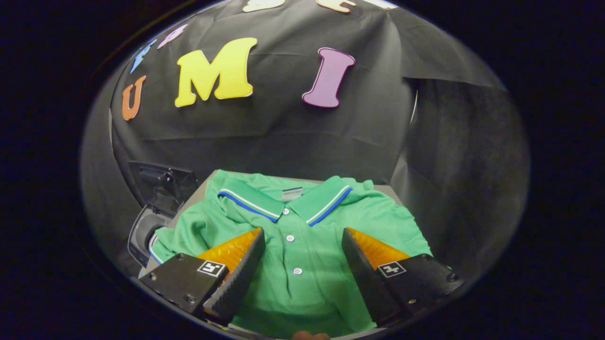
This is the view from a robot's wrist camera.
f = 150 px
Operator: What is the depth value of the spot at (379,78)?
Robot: 0.407m
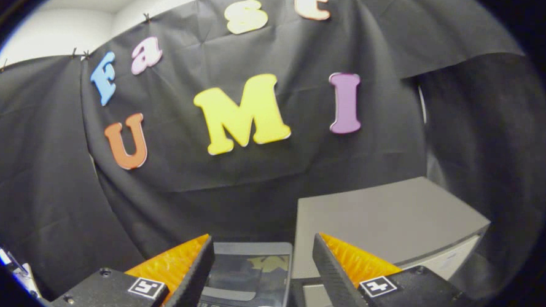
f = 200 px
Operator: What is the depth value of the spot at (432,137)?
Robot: 0.637m
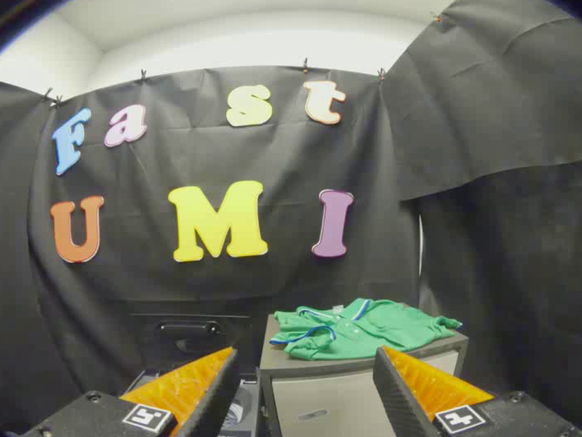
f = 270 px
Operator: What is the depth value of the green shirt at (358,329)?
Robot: 0.482m
